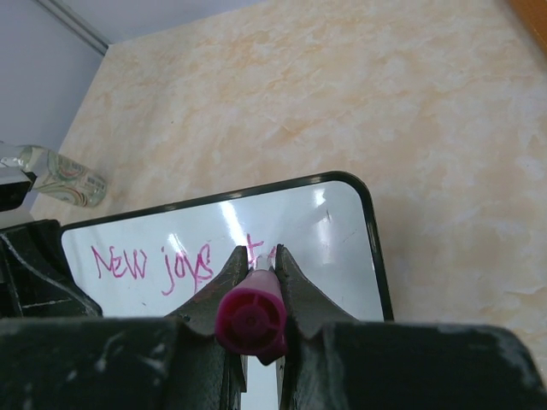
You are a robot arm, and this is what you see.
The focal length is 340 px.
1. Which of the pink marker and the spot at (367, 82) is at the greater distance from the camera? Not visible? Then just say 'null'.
The spot at (367, 82) is further away.
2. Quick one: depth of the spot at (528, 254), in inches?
Close to 10.1 inches.
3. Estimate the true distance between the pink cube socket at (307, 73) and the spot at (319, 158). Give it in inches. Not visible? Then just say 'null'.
null
